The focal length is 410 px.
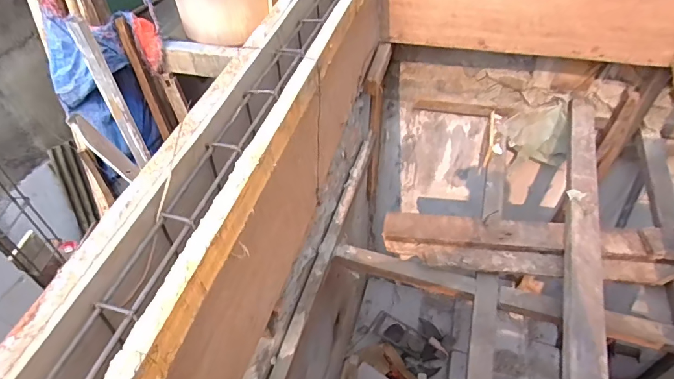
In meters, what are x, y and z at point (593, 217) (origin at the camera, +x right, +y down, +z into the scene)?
(0.707, 0.084, 1.236)

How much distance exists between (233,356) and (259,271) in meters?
0.158

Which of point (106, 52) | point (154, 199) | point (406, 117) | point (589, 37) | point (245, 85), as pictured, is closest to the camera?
point (154, 199)

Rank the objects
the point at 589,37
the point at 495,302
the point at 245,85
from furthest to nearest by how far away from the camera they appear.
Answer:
the point at 589,37 > the point at 495,302 > the point at 245,85

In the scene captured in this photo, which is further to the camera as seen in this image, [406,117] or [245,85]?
[406,117]

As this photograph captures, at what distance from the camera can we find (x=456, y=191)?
7.148ft

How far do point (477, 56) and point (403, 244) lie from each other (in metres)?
0.857

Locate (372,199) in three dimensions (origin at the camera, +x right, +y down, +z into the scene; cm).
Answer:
(18.0, 6.1, 229.8)

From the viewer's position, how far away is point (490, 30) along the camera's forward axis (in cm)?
147.6

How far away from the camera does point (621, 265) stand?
48.02 inches

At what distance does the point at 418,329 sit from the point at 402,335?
6.79 inches

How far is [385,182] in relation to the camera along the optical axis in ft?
7.312

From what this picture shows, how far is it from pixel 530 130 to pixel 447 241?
751 millimetres

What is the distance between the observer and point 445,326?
2.624 m

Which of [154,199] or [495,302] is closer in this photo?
[154,199]

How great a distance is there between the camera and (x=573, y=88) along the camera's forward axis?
5.365 feet

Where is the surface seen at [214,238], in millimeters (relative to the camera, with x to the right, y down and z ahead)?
(-168, 67, 544)

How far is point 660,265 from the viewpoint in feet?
3.972

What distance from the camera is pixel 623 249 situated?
4.112 feet

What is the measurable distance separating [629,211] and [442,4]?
4.020ft

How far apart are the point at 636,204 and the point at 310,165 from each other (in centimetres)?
160.8

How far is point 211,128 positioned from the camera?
74.1 cm
